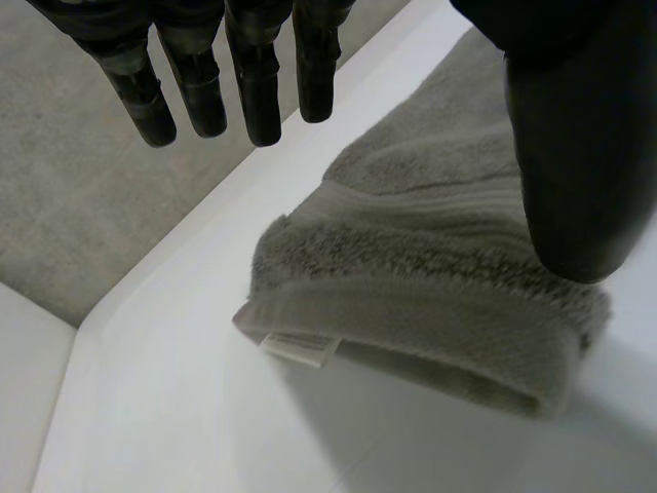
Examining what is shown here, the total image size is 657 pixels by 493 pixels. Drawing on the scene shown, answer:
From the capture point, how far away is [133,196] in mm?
585

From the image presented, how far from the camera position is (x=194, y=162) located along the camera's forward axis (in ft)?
1.993

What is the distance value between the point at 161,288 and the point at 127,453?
0.194 m

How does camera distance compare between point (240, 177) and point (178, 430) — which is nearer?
point (178, 430)

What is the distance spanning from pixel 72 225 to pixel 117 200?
0.224 feet

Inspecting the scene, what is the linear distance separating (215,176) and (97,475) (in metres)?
0.446

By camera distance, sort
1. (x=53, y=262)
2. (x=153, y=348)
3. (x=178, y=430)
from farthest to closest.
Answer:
(x=53, y=262) > (x=153, y=348) > (x=178, y=430)

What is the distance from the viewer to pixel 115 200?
1.891 ft

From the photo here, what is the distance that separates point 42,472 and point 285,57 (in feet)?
1.934

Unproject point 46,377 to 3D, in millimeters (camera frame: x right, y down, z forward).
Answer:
(-314, 142, 443)

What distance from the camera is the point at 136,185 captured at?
1.909 feet

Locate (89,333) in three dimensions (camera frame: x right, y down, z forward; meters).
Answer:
(-0.308, 0.107, 0.515)

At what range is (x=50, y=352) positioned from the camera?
0.486 meters

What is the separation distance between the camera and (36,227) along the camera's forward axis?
54.4 centimetres

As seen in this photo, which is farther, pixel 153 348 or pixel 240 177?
pixel 240 177

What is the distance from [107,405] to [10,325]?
242mm

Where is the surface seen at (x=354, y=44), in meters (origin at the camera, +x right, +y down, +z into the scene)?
(0.042, -0.340, 0.663)

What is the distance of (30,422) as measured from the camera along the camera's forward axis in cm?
37.1

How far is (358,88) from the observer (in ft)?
1.673

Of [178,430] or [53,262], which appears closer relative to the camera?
[178,430]

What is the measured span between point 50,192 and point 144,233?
12.9cm

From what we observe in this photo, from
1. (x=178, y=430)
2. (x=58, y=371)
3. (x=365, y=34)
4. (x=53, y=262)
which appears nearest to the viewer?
(x=178, y=430)

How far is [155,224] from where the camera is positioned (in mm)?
607
